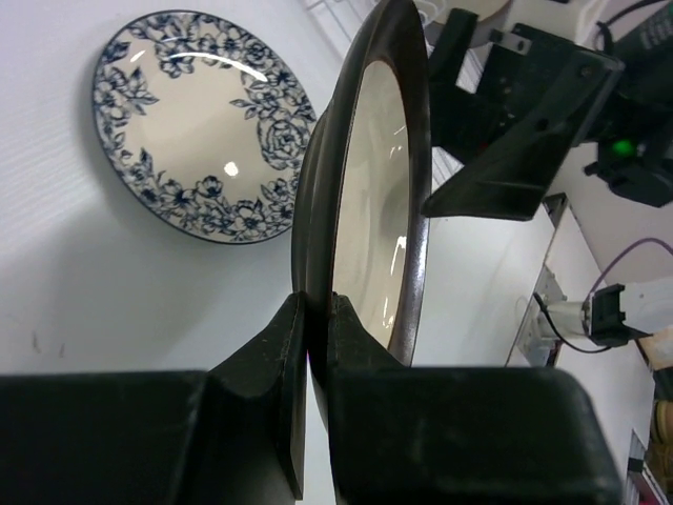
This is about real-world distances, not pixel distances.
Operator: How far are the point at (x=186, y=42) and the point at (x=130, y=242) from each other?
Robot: 19.2cm
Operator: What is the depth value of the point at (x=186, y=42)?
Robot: 37.4cm
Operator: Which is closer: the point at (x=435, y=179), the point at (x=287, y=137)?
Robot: the point at (x=287, y=137)
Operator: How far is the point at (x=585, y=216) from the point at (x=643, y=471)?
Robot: 56.1cm
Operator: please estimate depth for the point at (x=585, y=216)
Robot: 89.8cm
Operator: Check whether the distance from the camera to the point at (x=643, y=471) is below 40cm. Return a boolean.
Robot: false
